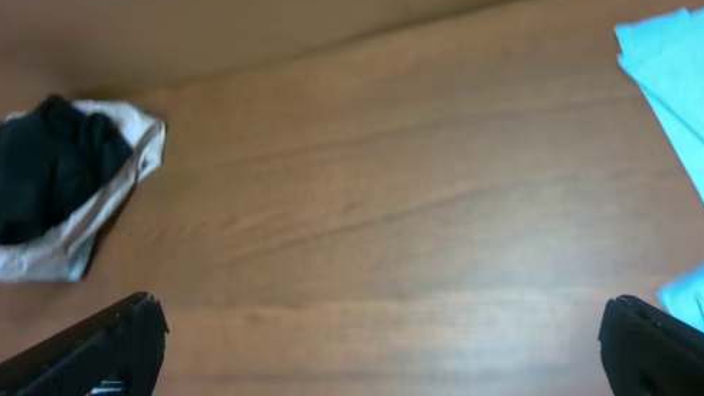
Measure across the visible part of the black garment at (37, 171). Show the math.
Actual span: about 15.9 cm
Opposite edges: (3, 125), (69, 214)
Span in the image = sqrt((69 - 3)^2 + (214 - 125)^2) = 111 px
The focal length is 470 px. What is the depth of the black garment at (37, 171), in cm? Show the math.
Distance = focal length * actual span / span in the image = 470 * 15.9 / 111 = 67.3 cm
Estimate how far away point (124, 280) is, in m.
0.670
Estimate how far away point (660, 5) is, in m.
0.569
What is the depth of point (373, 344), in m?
0.523
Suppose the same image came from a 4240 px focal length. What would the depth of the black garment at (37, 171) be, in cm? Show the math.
Distance = focal length * actual span / span in the image = 4240 * 15.9 / 111 = 607.4 cm
